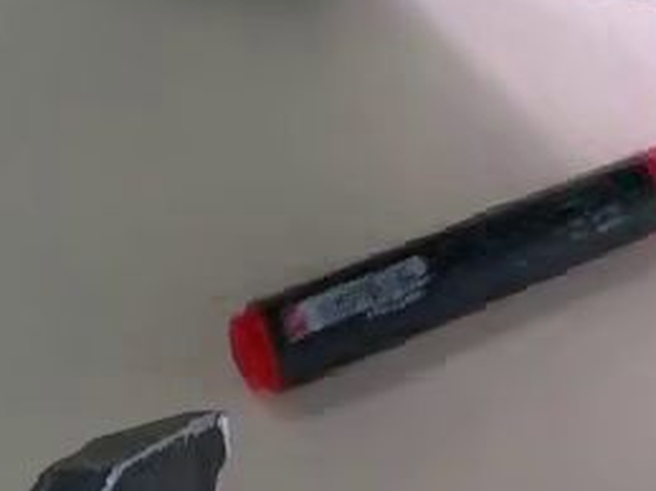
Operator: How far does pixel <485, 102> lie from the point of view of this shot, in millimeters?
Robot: 207 millimeters.
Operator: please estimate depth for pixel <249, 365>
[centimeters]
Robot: 17.6 centimeters.
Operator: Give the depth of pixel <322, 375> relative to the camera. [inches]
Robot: 6.8 inches.
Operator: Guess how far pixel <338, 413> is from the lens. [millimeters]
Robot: 167 millimeters.
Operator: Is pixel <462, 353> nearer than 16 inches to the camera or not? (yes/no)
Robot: Yes.
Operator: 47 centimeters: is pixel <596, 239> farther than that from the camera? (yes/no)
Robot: No.
